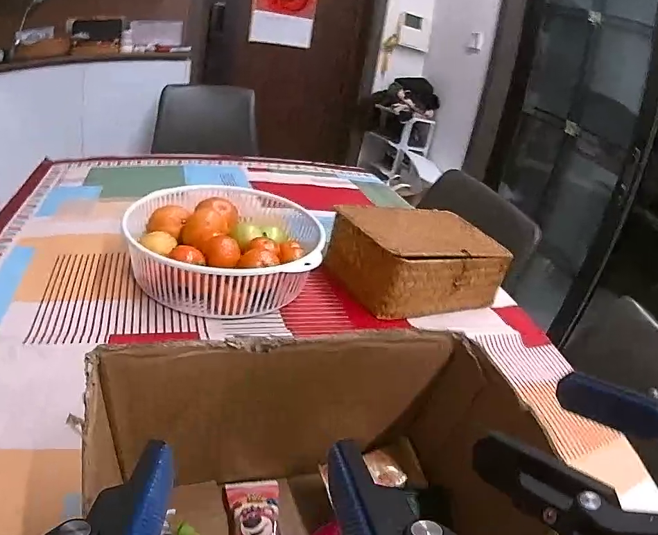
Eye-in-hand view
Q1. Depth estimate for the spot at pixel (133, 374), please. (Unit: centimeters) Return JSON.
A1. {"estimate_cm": 19.6}

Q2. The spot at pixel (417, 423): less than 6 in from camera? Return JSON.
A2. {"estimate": false}

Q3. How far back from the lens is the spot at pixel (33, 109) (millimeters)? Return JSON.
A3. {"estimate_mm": 1414}

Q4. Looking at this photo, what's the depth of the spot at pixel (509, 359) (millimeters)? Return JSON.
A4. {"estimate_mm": 538}

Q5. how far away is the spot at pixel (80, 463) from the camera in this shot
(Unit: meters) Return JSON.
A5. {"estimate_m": 0.266}

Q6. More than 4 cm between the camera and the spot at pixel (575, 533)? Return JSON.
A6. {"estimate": true}

